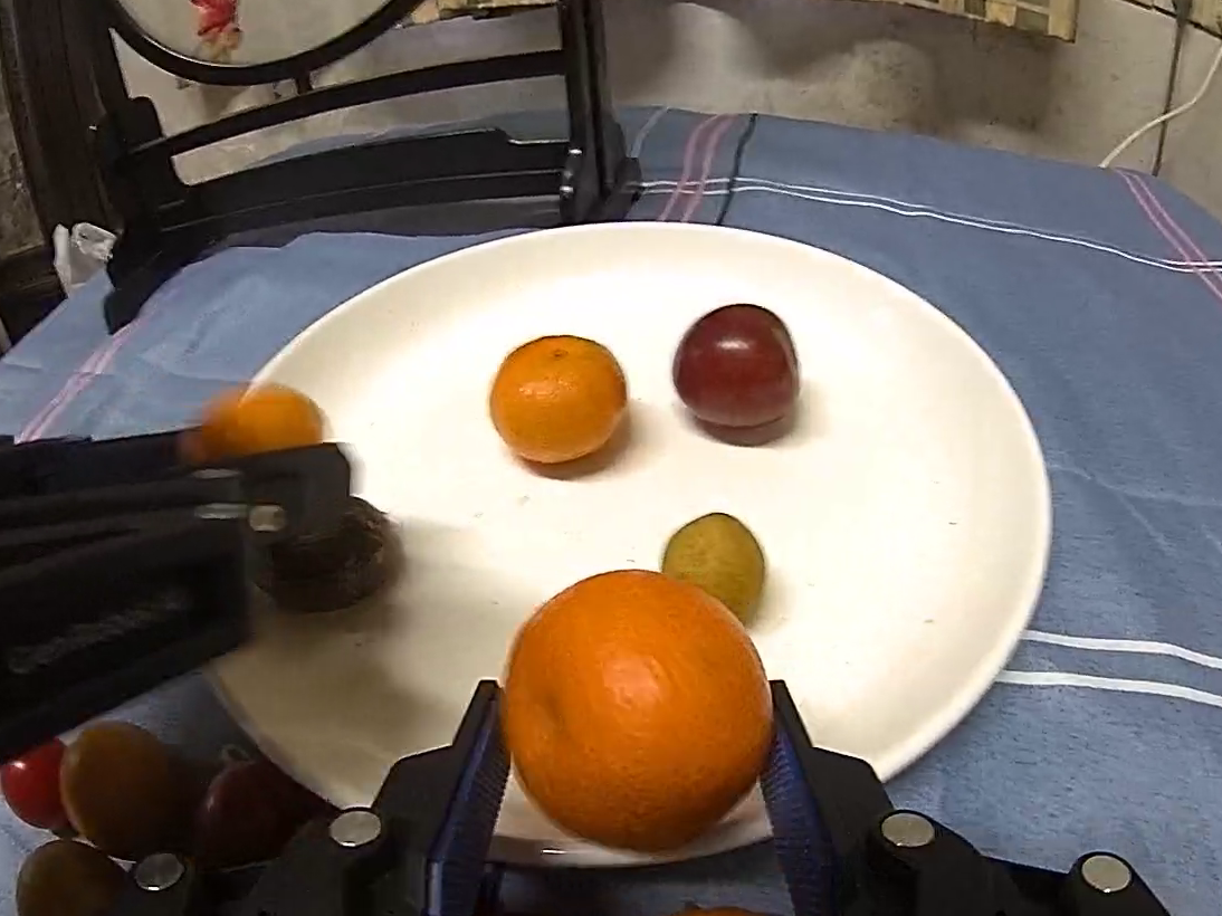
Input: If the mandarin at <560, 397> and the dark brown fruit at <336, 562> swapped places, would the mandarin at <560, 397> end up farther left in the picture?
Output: yes
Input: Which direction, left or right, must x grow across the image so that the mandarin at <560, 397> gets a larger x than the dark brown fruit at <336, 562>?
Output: right
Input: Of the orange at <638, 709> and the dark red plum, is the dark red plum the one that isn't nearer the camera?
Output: yes
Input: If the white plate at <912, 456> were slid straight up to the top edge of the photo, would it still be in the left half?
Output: no
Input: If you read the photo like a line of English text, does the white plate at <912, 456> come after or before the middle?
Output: after
